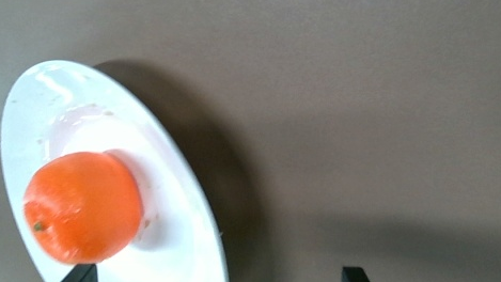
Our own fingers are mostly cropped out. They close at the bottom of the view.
**Where is the orange @ <82, 199> vertically relative to where my hand is pointing, in the wrist camera image?**
Target offset 0.5 centimetres up.

**The gripper must shift which way to line up with the orange @ <82, 199>, left or right?**
Left, I think.

**how far do the fingers have to go forward to get to the orange @ <82, 199>**
Close to 8.7 centimetres.

